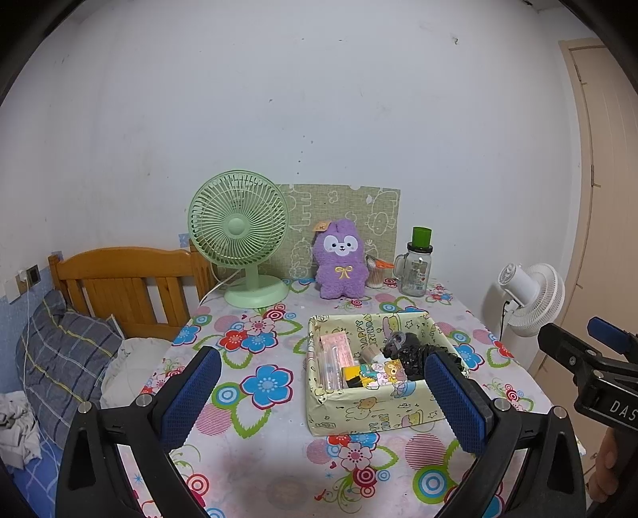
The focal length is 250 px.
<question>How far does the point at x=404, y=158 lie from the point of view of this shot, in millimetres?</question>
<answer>about 646 millimetres</answer>
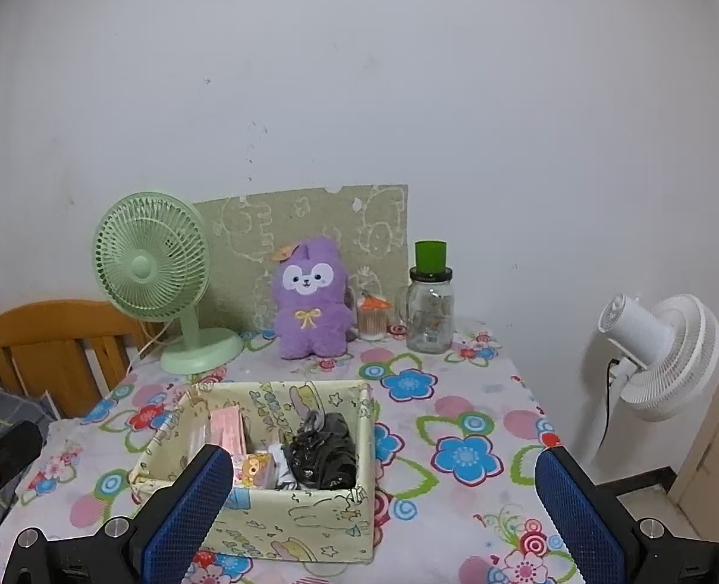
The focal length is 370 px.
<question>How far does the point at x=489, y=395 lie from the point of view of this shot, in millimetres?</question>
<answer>about 485 millimetres</answer>
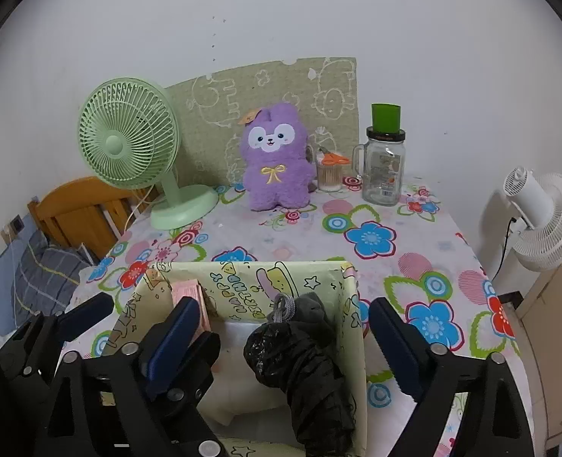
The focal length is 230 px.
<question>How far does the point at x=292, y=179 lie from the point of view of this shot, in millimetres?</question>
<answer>about 426 millimetres</answer>
